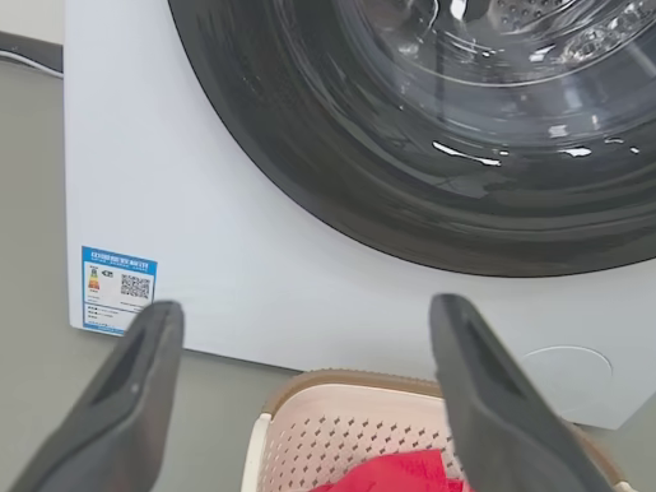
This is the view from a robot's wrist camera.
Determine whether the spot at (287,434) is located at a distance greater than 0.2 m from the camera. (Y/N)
Y
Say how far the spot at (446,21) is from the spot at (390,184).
0.121 m
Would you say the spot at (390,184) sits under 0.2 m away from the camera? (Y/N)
N
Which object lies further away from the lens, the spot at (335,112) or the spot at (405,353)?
The spot at (405,353)
